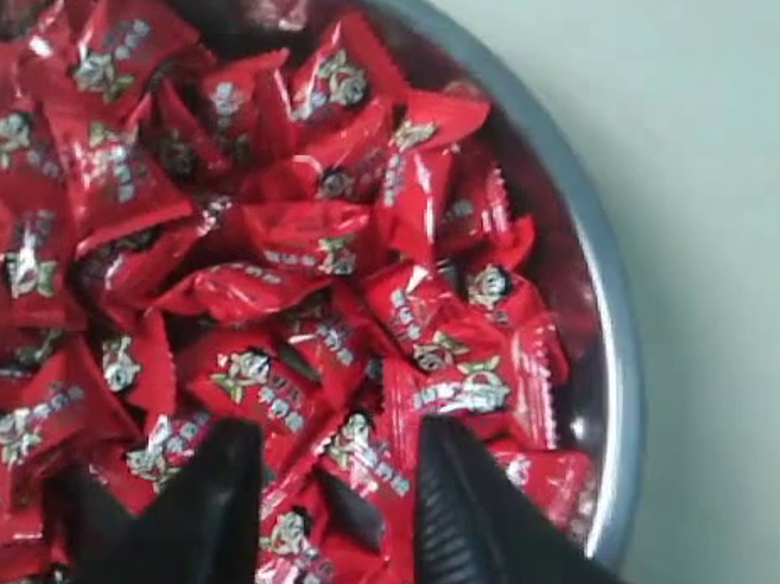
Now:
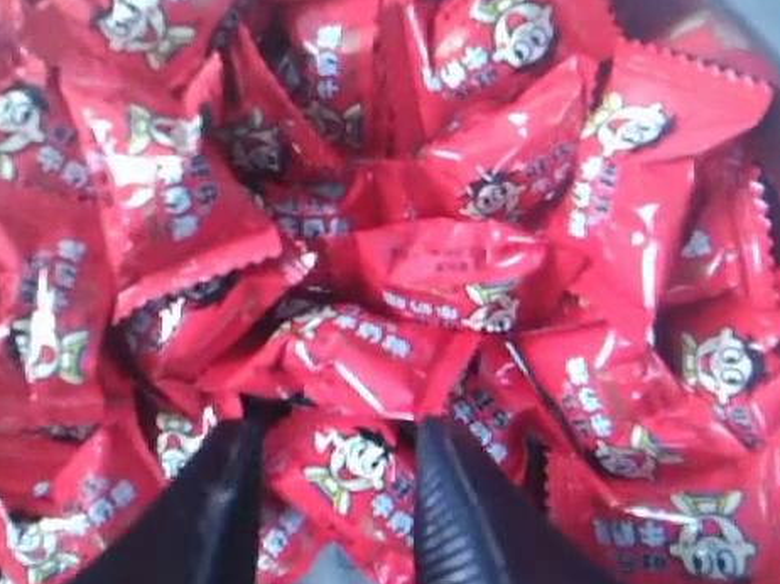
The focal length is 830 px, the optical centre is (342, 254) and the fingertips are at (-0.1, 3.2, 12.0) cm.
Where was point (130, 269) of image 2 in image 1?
[87, 224]
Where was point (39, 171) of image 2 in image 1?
[26, 165]
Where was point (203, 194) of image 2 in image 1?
[139, 171]
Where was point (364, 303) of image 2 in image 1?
[251, 258]
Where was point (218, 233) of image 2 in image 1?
[149, 199]
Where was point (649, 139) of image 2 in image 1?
[424, 138]
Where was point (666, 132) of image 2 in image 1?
[434, 134]
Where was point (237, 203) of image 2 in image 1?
[162, 180]
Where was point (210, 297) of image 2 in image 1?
[142, 247]
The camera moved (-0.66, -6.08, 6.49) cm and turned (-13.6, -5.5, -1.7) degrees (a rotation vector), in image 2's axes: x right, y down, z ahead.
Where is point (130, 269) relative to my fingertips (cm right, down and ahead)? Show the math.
Same point in image 1: (87, 224)
Lens distortion: small
Without the rotation = (87, 224) rotated by (13.6, 5.5, 1.7) degrees = (168, 18)
Disparity in y = 18 - 269 = -251 px
Pixels from centre = 18 - 254 = -236 px
Depth = (focal length * move down - pixels from centre * move ahead) / disparity = (830 * (-6.08) - (-236) * 6.49) / (-251) = (-5046.4 - (-1531.64)) / (-251) = -3514.76 / (-251) = 14.0 cm
Right of the camera = (x - centre x) * depth / focal length = (130 - 342) * 14.0 / 830 = -3.6 cm
Down from the camera = (y - centre y) * depth / focal length = (269 - 254) * 14.0 / 830 = 0.3 cm
From the fingertips = (right, down, depth) - fingertips = (-3.6, 0.3, 14.0) - (-0.1, 3.2, 12.0) = (-3.5, -2.9, 2.0) cm
Would the fingertips close on that exact spot? no
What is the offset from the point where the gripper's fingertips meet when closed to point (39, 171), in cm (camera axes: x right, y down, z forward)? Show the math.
Same point in image 1: (26, 165)
Lens distortion: small
Without the rotation = (26, 165) rotated by (13.6, 5.5, 1.7) degrees = (105, -46)
Disparity in y = -46 - 171 = -217 px
Pixels from centre = -46 - 254 = -300 px
Depth = (focal length * move down - pixels from centre * move ahead) / disparity = (830 * (-6.08) - (-300) * 6.49) / (-217) = (-5046.4 - (-1947)) / (-217) = -3099.4 / (-217) = 14.3 cm
Right of the camera = (x - centre x) * depth / focal length = (39 - 342) * 14.3 / 830 = -5.2 cm
Down from the camera = (y - centre y) * depth / focal length = (171 - 254) * 14.3 / 830 = -1.4 cm
From the fingertips = (right, down, depth) - fingertips = (-5.2, -1.4, 14.3) - (-0.1, 3.2, 12.0) = (-5.1, -4.6, 2.3) cm
Would the fingertips close on that exact spot? no
